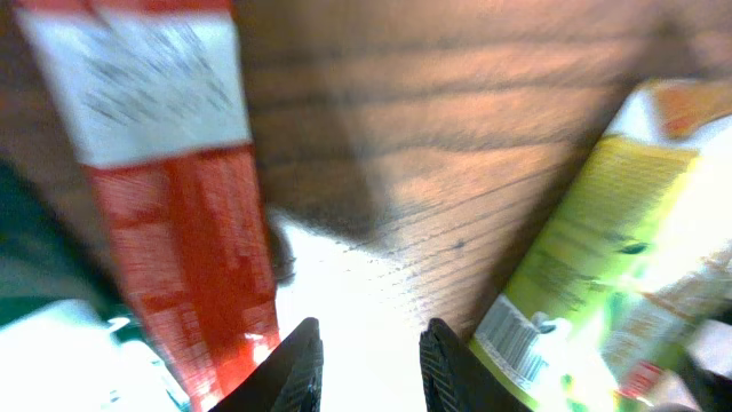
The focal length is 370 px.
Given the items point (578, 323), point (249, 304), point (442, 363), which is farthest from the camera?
point (578, 323)

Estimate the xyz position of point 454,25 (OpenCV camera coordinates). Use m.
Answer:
(0.022, -0.046, 0.094)

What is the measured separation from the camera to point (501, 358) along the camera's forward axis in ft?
0.414

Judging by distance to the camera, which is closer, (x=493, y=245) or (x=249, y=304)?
(x=249, y=304)

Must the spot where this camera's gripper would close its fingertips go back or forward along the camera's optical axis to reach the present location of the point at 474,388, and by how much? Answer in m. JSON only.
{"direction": "back", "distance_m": 0.036}

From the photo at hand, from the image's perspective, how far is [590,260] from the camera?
115 mm

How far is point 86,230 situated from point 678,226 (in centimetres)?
15.3

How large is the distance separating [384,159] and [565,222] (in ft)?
0.228

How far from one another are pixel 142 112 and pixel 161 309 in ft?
0.135

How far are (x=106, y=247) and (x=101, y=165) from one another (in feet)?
0.081

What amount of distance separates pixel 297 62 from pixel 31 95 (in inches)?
1.99

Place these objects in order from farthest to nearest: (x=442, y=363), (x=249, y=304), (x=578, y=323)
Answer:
(x=578, y=323) > (x=249, y=304) > (x=442, y=363)

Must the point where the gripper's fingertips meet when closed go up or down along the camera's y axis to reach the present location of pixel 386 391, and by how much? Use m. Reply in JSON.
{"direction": "down", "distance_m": 0.034}

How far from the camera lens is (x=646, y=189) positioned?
10.8cm

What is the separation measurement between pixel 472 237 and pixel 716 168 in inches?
2.69

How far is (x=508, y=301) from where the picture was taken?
133 mm

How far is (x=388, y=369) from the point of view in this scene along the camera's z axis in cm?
13.1

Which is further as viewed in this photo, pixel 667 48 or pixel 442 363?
pixel 667 48

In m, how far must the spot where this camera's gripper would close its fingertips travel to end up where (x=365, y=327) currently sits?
0.025

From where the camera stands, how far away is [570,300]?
117 mm

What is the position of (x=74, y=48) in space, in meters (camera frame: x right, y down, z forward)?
(-0.048, -0.026, 0.061)

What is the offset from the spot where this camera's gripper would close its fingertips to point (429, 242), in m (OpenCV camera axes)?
(0.020, -0.023, 0.022)

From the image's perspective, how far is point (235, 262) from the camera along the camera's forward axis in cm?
8.6

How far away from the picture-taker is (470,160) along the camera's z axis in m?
0.111

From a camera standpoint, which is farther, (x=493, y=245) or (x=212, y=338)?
(x=493, y=245)

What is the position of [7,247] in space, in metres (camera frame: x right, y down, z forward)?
(-0.071, 0.008, 0.073)

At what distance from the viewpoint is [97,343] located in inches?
3.29
